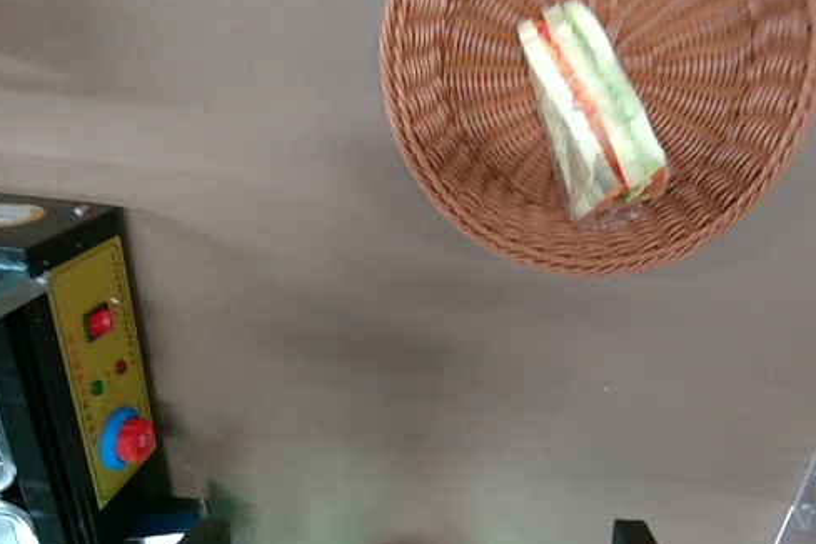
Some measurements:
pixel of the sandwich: column 589, row 117
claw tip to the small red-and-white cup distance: Not in frame
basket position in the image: column 488, row 197
